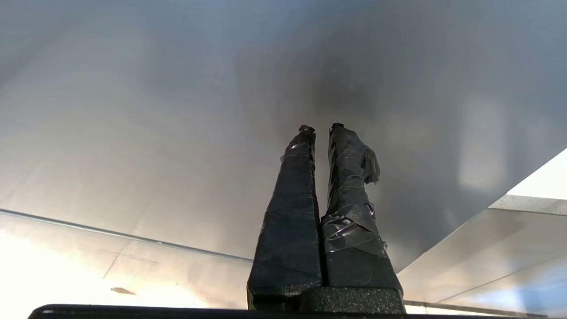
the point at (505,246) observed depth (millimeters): 489
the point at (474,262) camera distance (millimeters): 558
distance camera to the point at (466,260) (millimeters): 548
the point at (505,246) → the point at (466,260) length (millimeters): 79
